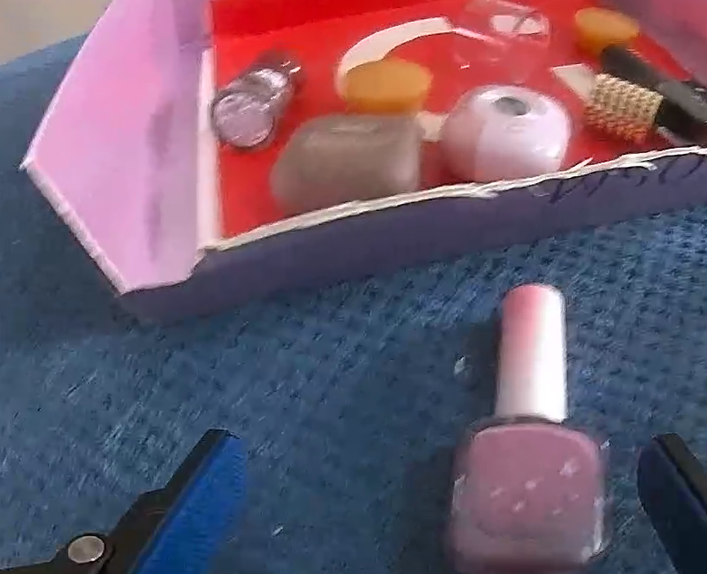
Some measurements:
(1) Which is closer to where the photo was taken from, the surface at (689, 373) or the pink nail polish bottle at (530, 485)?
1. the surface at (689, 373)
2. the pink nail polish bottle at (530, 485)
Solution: 2
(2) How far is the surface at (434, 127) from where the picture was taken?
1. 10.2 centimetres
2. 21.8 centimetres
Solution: 2
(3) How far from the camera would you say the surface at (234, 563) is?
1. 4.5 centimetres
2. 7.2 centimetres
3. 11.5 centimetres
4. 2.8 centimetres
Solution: 3
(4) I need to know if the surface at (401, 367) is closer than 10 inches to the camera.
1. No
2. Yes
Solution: 2
